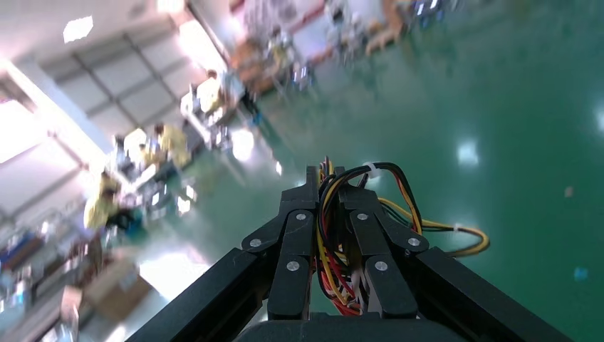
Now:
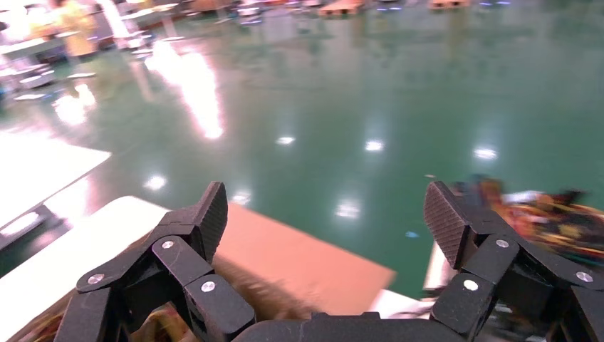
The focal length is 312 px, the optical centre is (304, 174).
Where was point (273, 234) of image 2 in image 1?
out of view
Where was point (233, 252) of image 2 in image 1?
out of view
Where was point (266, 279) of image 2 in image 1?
out of view
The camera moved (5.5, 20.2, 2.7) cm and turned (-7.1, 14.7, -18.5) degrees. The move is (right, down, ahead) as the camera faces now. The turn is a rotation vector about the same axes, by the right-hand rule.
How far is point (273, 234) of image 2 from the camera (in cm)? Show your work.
In image 1: out of view, so can't triangulate
Depth by eye ≈ 54.1 cm
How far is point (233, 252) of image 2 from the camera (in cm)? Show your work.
In image 1: out of view, so can't triangulate
Depth by eye ≈ 51.2 cm
